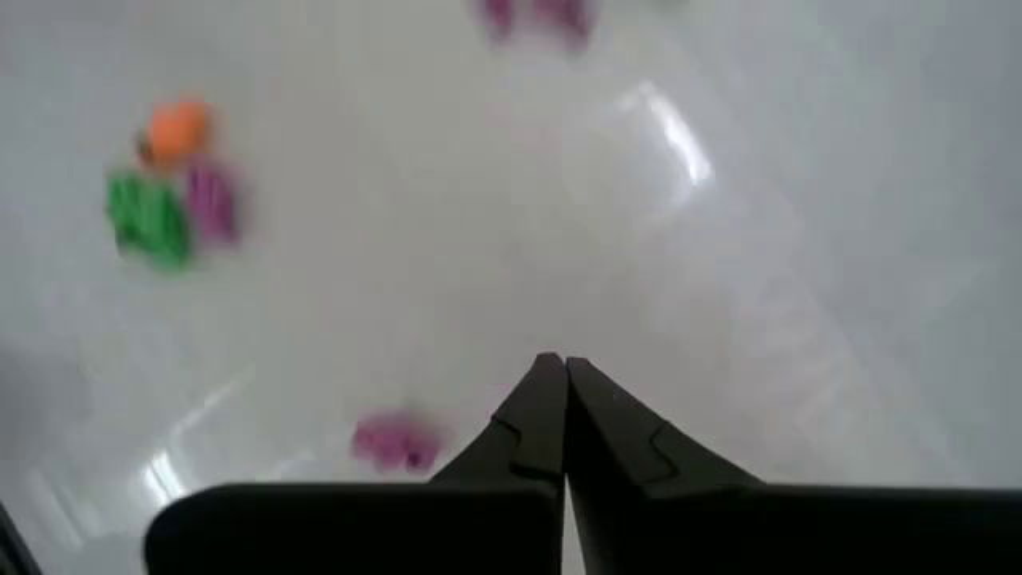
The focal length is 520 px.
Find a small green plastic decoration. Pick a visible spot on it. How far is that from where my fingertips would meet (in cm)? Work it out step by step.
Where the fingertips would meet: pixel (564, 376), depth: about 10.9 cm
Small green plastic decoration: pixel (144, 206), depth: about 23.9 cm
Forward = object depth - fingertip depth = 23.9 - 10.9 = 13.0 cm
Right of the fingertips: about -18.4 cm
Down from the fingertips: about -5.7 cm
Distance = sqrt(forward^2 + right^2 + down^2) = sqrt(13.0^2 + (-18.4)^2 + (-5.7)^2) = 23.2 cm
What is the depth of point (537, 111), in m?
0.209
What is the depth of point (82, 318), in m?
0.251
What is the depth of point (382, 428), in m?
0.223
